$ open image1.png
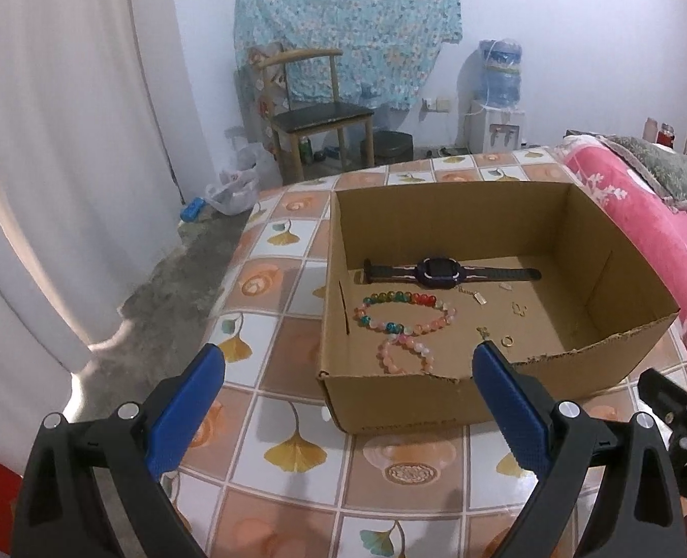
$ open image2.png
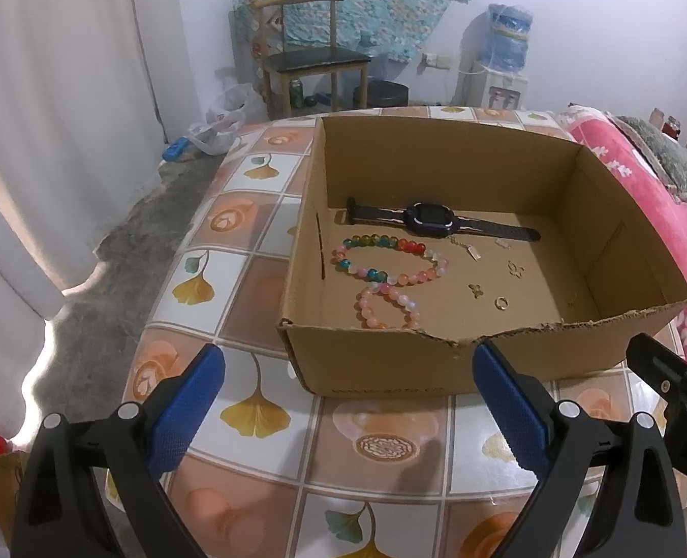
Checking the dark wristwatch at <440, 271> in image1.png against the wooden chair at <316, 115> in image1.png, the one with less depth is the dark wristwatch.
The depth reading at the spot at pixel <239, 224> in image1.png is 139.4 cm.
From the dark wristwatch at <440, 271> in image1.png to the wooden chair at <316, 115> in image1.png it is 114.7 cm.
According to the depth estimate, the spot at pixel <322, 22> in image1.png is 131.9 cm from the camera.
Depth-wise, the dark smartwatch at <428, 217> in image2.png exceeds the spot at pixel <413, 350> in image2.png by 16.9 cm.
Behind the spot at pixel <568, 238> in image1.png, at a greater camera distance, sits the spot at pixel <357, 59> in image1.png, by 115.3 cm.
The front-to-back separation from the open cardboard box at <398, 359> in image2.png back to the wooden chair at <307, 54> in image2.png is 94.1 cm.
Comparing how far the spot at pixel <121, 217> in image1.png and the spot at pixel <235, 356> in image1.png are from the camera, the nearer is the spot at pixel <235, 356> in image1.png.
